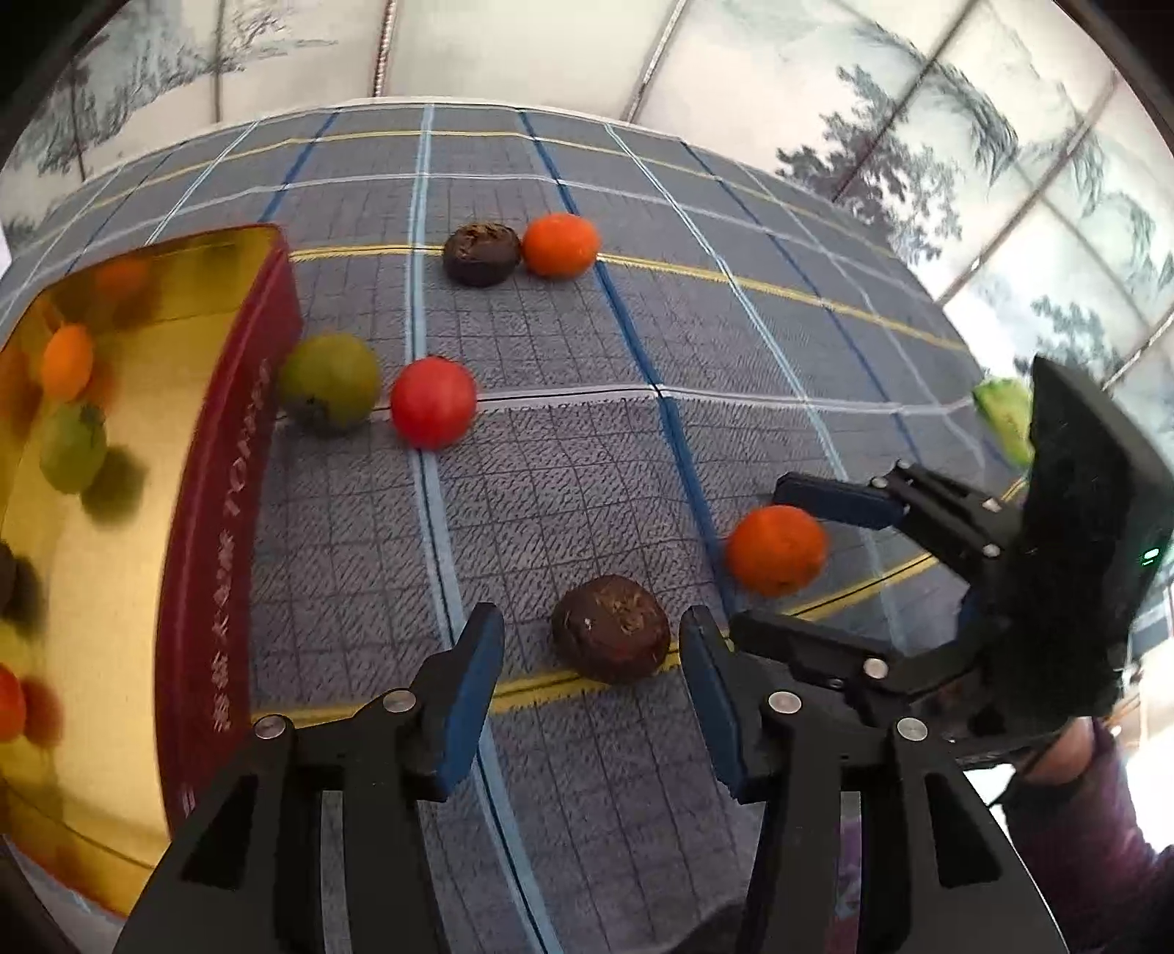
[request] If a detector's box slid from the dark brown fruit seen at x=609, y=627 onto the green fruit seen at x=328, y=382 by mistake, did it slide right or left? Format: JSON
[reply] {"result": "left"}
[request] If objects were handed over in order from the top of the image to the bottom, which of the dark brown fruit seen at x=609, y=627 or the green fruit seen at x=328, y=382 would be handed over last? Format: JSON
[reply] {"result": "the dark brown fruit"}
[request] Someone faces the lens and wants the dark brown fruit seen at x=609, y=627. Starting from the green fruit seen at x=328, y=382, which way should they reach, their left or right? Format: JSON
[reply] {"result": "left"}
